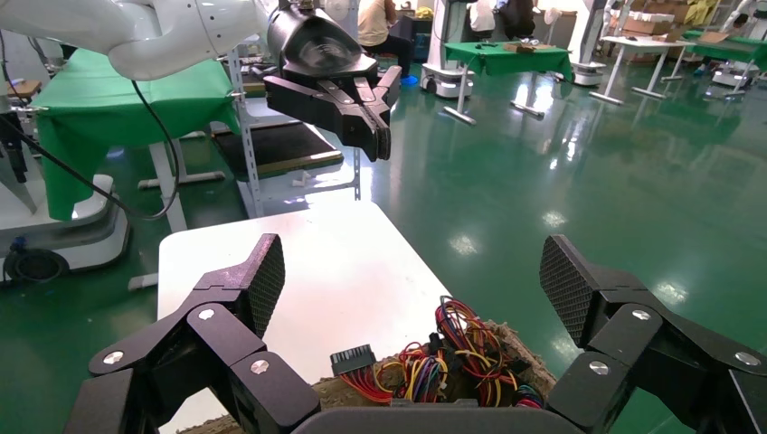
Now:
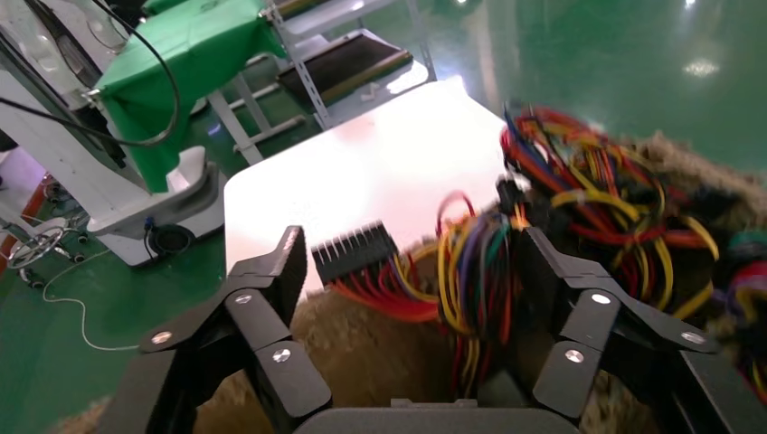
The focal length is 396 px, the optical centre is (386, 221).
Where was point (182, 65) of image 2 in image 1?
[141, 112]
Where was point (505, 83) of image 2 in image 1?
[410, 197]
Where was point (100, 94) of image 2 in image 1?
[39, 113]
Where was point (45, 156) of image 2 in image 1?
out of view
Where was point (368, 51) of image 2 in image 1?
[306, 140]
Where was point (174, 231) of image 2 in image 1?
[44, 258]
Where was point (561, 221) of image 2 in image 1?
[458, 363]
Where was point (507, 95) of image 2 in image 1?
[411, 208]
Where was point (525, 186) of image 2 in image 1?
[442, 338]
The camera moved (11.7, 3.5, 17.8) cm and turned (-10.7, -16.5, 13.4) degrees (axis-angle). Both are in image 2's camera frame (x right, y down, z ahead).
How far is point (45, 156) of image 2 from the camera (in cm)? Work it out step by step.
Same point in image 1: out of view, so can't triangulate
Depth ≈ 154.5 cm
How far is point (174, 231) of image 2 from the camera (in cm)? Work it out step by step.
Same point in image 1: (44, 258)
Lens distortion: small
With the camera's turn undone = (44, 258) rotated by (10.7, 16.5, -13.4) degrees = (216, 237)
Disparity in x = 216 - 174 = 42 px
Pixels from centre = 216 - 386 = -170 px
Depth = (focal length · move right - pixels from centre · move ahead) / disparity = (396 · 11.7 - (-170) · 17.8) / 42 = (4633.2 - (-3026)) / 42 = 7659.2 / 42 = 182.4 cm
